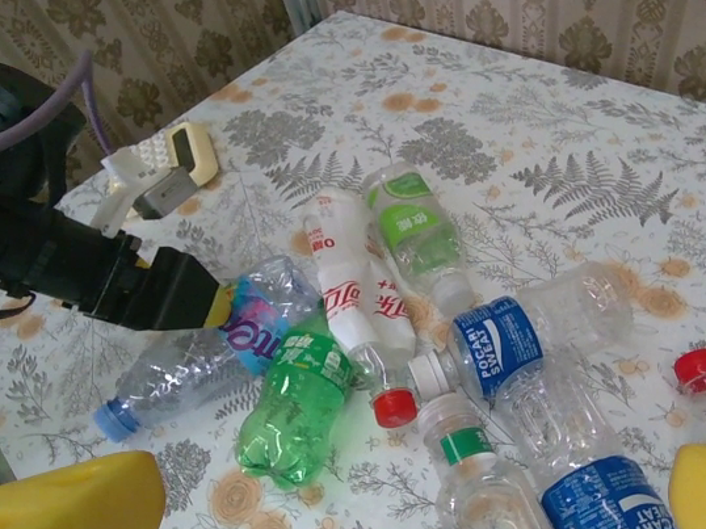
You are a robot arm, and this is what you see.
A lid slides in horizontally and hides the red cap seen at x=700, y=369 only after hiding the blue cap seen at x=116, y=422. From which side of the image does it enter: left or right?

Left.

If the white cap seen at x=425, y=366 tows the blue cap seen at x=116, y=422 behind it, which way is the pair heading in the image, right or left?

Right.

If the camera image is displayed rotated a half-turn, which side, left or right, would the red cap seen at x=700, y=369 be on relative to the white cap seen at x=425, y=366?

Left.

